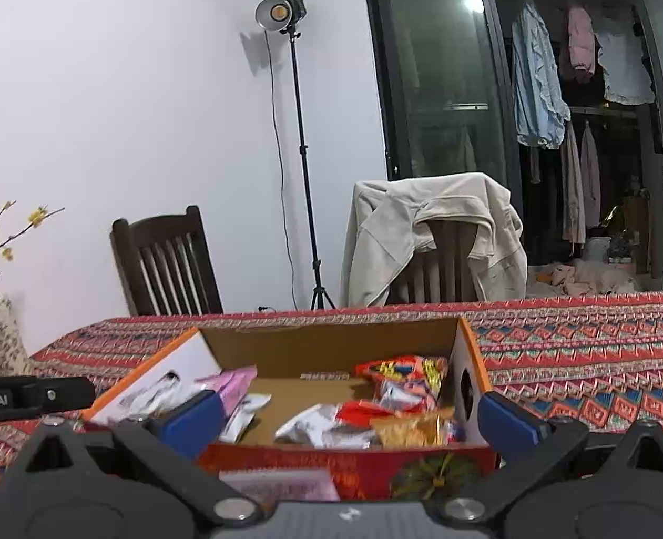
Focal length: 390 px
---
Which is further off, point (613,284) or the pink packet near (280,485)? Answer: point (613,284)
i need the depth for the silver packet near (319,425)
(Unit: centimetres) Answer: 31.4
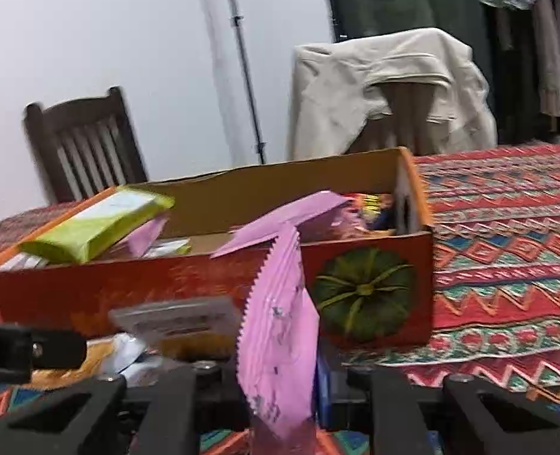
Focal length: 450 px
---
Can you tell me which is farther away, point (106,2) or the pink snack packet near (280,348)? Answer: point (106,2)
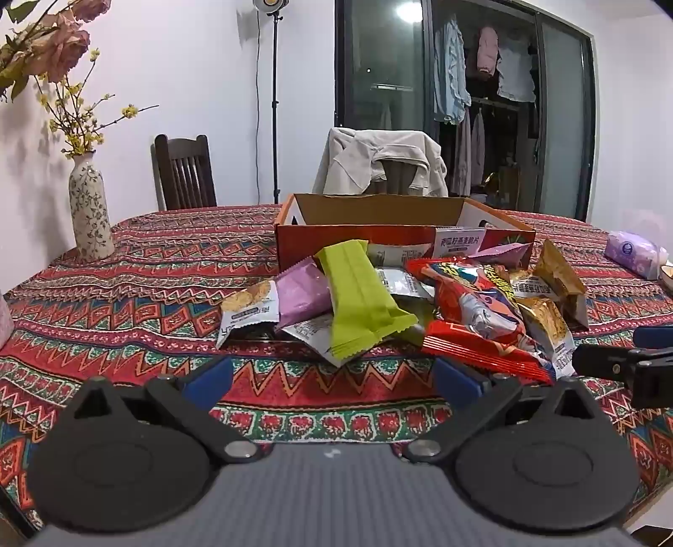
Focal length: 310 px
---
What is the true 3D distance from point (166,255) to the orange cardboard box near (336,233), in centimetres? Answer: 29.4
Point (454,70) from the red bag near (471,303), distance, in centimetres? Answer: 278.4
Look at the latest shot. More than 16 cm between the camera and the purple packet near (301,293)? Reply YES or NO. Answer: YES
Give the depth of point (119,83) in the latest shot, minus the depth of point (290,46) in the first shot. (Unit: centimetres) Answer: -115.9
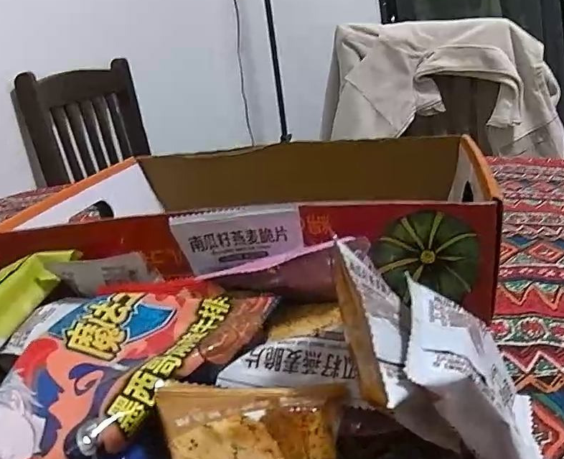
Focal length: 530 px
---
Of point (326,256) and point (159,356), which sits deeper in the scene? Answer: point (326,256)
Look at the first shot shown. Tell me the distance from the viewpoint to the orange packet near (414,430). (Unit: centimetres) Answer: 24.4
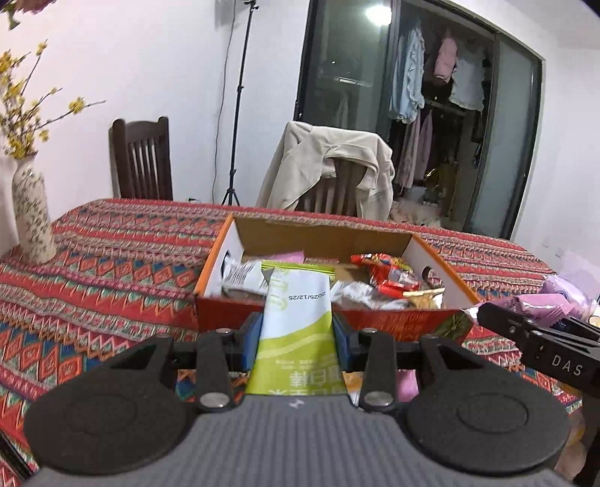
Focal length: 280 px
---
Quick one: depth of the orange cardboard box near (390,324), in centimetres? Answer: 26.8
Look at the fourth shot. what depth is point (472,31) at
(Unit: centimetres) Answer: 110.4
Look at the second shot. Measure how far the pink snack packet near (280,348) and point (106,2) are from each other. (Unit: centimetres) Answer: 141.4
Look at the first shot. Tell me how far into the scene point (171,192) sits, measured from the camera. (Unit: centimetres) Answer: 113.4
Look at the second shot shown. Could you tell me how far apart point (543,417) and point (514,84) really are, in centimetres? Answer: 336.5
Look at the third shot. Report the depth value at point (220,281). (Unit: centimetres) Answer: 35.9
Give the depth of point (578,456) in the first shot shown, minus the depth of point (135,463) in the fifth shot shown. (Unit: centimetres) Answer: 3.5
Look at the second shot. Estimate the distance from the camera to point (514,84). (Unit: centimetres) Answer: 279.1
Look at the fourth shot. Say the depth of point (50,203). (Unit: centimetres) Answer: 39.7
